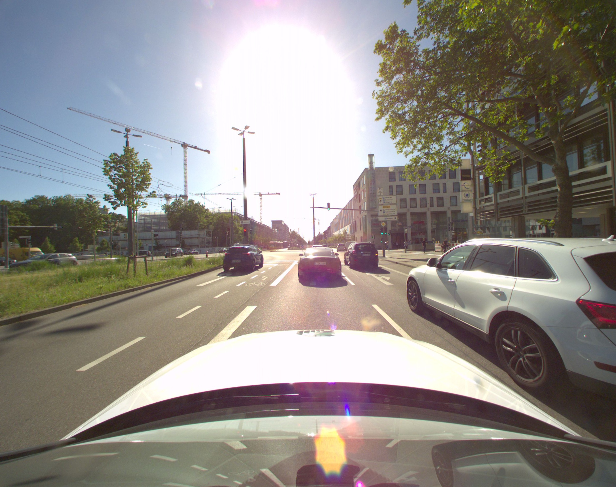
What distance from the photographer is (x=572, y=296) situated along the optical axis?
2048mm

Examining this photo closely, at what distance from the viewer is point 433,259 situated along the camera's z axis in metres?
4.39

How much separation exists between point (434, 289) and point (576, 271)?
2275 millimetres

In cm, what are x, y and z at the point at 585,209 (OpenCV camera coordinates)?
(1893, -224, 1599)

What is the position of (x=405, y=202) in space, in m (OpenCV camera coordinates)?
(24.00, -10.08, 59.66)

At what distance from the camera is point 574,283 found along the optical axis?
211 cm

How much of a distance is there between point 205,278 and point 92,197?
1840 centimetres

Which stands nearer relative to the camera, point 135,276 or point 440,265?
point 440,265

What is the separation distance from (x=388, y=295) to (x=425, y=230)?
6276cm

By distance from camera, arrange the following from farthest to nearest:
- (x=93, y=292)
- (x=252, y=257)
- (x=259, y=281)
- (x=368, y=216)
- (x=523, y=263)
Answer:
1. (x=368, y=216)
2. (x=252, y=257)
3. (x=259, y=281)
4. (x=93, y=292)
5. (x=523, y=263)

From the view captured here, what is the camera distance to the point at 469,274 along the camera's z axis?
3.41 m

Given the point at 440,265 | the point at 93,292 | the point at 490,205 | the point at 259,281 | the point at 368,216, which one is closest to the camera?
the point at 440,265

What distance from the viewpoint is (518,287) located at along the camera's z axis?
8.43 feet

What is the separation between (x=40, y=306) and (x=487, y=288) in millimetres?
9271

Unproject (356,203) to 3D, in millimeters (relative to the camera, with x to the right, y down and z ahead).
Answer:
(14085, -12105, 74030)

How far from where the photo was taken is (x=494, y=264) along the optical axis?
11.2ft

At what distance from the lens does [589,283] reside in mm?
1998

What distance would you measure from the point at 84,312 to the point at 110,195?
24.1 feet

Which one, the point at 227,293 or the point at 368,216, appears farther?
the point at 368,216

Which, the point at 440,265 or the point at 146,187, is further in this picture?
the point at 146,187

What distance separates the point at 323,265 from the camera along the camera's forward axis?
9.62 metres

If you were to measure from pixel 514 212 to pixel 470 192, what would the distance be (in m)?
3.91

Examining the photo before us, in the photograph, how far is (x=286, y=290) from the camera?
25.9 ft
